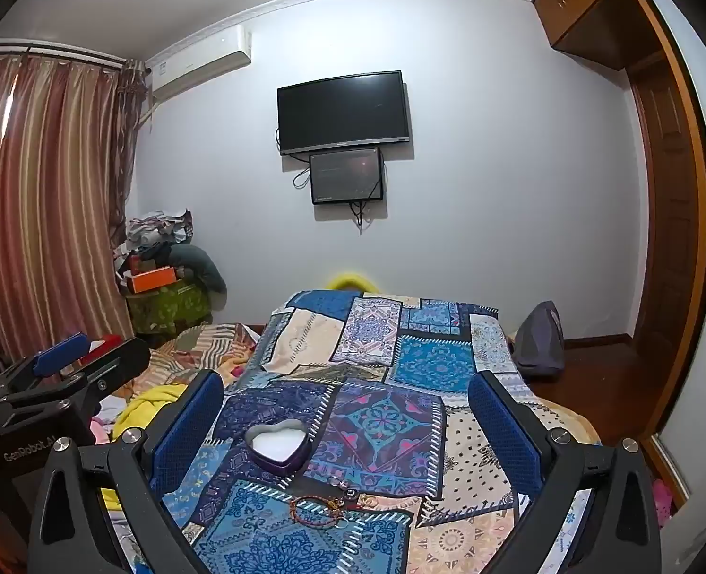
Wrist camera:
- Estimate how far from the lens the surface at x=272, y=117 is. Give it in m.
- approx. 1.540m
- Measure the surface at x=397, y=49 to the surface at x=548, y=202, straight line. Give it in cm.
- approx. 127.3cm
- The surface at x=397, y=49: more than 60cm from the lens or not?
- yes
